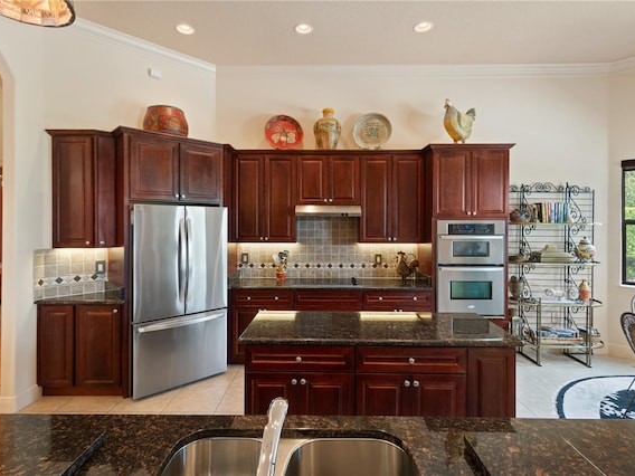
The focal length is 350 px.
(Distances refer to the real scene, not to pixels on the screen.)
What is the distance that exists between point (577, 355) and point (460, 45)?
400 cm

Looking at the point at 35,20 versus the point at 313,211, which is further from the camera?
the point at 313,211

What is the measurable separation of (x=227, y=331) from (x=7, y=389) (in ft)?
6.31

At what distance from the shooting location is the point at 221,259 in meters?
3.77

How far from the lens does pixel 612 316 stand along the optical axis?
4.39 m

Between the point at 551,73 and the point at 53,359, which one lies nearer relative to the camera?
the point at 53,359

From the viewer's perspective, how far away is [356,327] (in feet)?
7.07

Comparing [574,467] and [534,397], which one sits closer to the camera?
[574,467]

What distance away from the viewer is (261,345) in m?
1.98

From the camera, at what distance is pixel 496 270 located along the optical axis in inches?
150

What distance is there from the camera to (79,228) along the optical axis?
3373 millimetres

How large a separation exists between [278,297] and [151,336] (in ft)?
4.34

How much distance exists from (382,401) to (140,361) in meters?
2.42

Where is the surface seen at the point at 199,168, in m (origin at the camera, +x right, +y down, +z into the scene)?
(-1.26, -0.75, 3.74)

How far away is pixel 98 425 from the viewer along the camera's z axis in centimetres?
105

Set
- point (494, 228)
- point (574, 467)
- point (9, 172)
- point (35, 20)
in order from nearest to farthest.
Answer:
point (574, 467) < point (35, 20) < point (9, 172) < point (494, 228)

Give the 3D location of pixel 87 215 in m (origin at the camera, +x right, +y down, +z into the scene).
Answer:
(-2.19, -0.22, 3.37)

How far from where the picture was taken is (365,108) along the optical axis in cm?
453

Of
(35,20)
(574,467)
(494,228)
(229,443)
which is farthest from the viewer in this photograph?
(494,228)

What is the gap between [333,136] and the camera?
4.26 metres

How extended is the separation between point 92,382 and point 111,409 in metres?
0.40

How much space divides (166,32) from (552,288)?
5.46 meters

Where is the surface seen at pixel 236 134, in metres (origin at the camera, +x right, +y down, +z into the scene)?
(-1.05, -1.35, 4.55)
